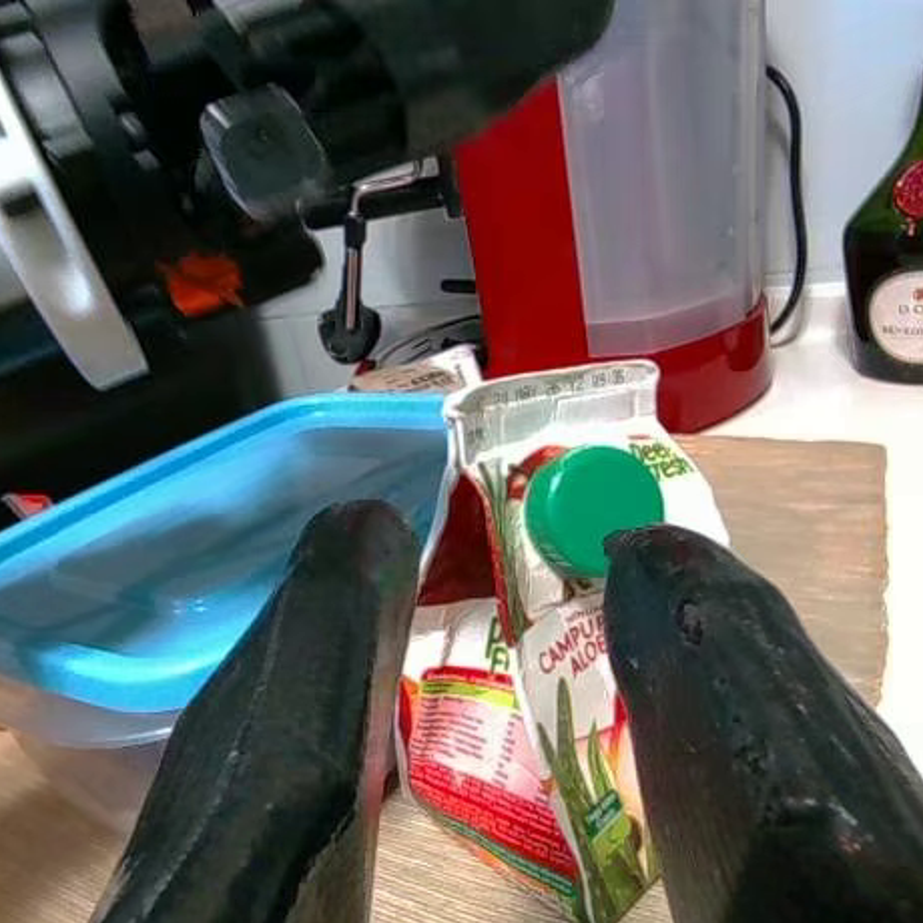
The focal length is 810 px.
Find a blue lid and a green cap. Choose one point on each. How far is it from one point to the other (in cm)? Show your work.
Blue lid: pixel (181, 520), depth ≈ 26.7 cm
Green cap: pixel (588, 508), depth ≈ 17.5 cm
Gap across the image ≈ 11.8 cm
Depth gap = 26.7 − 17.5 = 9.2 cm
Straight-line distance = √(gap across the image² + depth gap²) = √(11.8² + 9.2²) = 15.0 cm
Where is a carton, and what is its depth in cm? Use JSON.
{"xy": [554, 663], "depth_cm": 17.7}
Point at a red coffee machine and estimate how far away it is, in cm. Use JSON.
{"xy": [647, 221], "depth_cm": 42.6}
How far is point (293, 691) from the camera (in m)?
0.063
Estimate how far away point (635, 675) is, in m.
0.090
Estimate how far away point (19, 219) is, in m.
0.114
